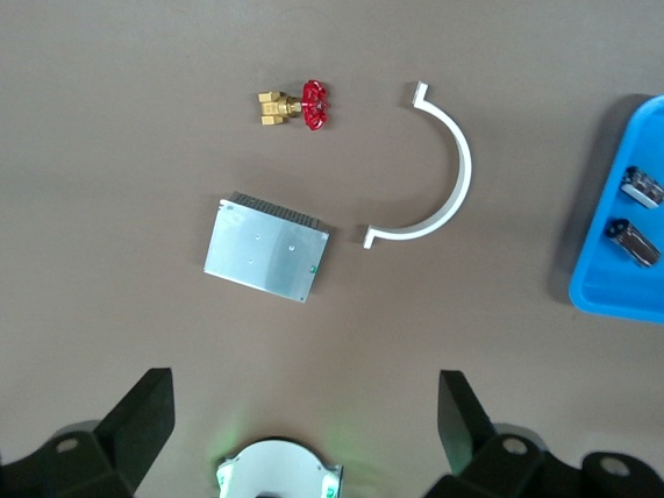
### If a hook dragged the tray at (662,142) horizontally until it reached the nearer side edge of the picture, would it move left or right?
right

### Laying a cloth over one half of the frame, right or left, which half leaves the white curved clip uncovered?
left

